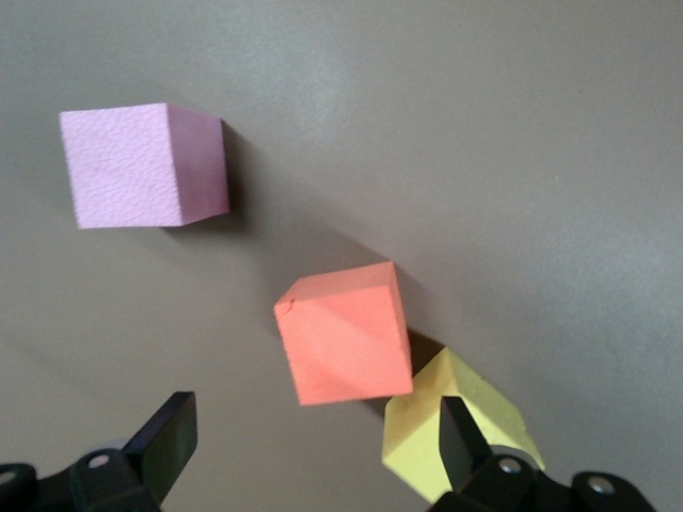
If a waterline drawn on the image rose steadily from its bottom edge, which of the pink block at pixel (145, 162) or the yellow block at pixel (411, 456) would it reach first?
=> the yellow block
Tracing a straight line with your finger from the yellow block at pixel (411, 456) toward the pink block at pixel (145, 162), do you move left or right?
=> left
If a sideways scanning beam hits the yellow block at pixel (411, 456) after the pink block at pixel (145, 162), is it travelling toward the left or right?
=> right
